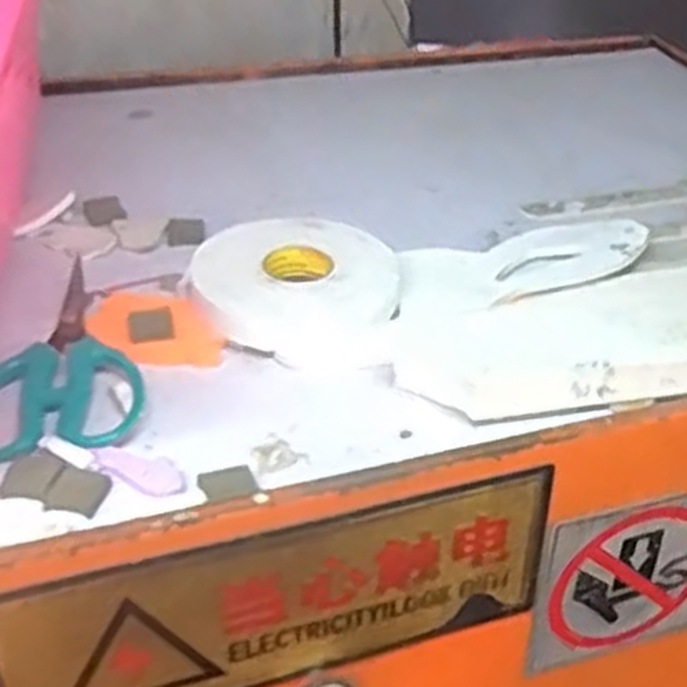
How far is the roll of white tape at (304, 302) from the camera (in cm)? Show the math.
Endpoints: (182, 283), (401, 283)
True size ≈ 13.0 cm
Apparent size = 401 - 182 = 219 px
Focal length ≈ 1050 px
Depth = focal length · true size / apparent size = 1050 · 13.0 / 219 = 62.3 cm
